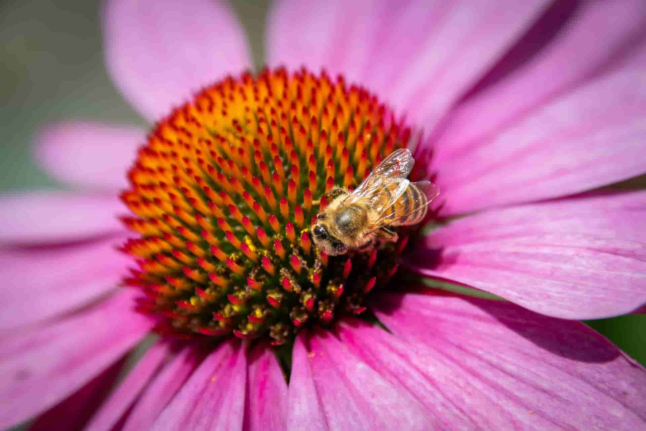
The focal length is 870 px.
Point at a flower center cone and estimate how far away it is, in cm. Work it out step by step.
Position in the image: (256, 206)
Opposite edges: (168, 333), (341, 77)
Span in pixels = √((341 - 168)² + (333 - 77)²) = 309 px
Real span ≈ 3.0 cm
Distance from the camera = focal length · real span / span in pixels = 870 · 3.0 / 309 = 8.4 cm
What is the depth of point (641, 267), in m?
0.07
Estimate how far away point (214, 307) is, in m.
0.08
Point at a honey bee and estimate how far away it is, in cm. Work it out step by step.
Position in the image: (374, 208)
Opposite edges: (317, 244), (428, 181)
Span in pixels = √((428 - 317)² + (244 - 181)²) = 128 px
Real span ≈ 1.1 cm
Distance from the camera = focal length · real span / span in pixels = 870 · 1.1 / 128 = 7.5 cm
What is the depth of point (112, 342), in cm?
9.3
